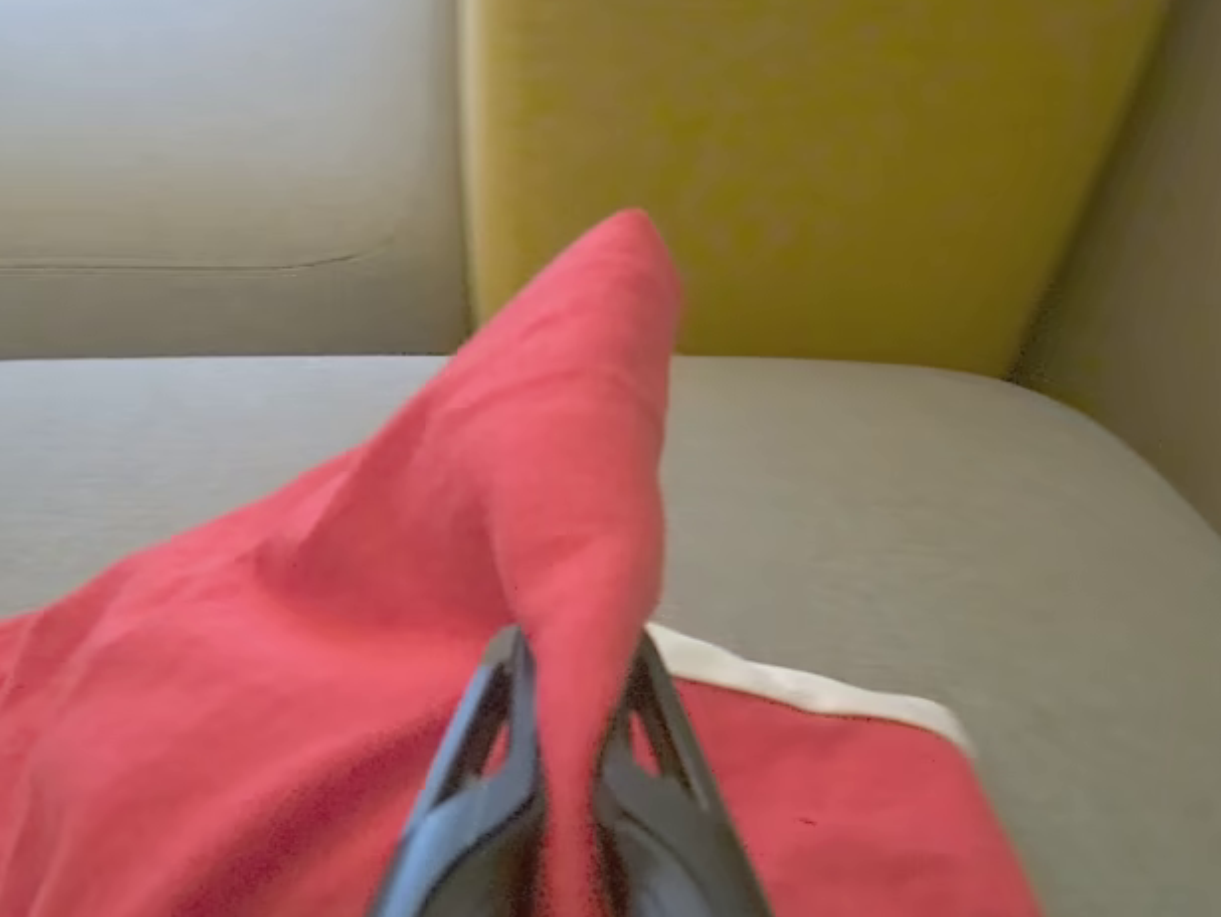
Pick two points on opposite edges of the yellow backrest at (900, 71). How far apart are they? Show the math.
Actual span ≈ 26.2 cm
Endpoints: (464, 71), (1136, 71)
Apparent span = 1136 - 464 = 672 px
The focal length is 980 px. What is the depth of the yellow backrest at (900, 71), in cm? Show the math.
Distance from the camera = focal length × actual span / apparent span = 980 × 26.2 / 672 = 38.2 cm
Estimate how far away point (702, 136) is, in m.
0.39
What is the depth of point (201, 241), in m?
0.53
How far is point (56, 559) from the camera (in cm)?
29.1
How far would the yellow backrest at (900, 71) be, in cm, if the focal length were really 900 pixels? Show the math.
Distance from the camera = focal length × actual span / apparent span = 900 × 26.2 / 672 = 35.1 cm
